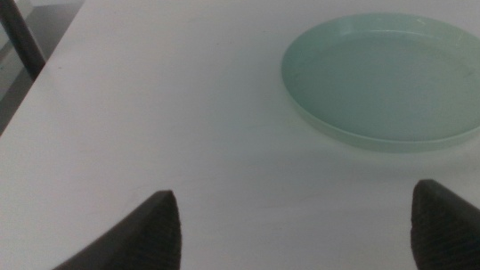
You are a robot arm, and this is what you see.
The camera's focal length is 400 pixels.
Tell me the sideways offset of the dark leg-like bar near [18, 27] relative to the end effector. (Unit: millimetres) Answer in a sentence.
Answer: To line the gripper up with the dark leg-like bar near [18, 27], it needs to move 256 millimetres left.
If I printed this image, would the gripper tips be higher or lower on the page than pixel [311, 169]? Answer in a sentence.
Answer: In the image, the gripper tips appear lower than pixel [311, 169].
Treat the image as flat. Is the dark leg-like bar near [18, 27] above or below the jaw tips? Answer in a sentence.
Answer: In the image, the dark leg-like bar near [18, 27] is above the jaw tips.
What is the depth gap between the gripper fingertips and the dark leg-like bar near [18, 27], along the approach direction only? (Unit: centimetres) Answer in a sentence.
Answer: The forward offset of the dark leg-like bar near [18, 27] from the gripper's fingertips along the gripper's axis is 28.6 centimetres.
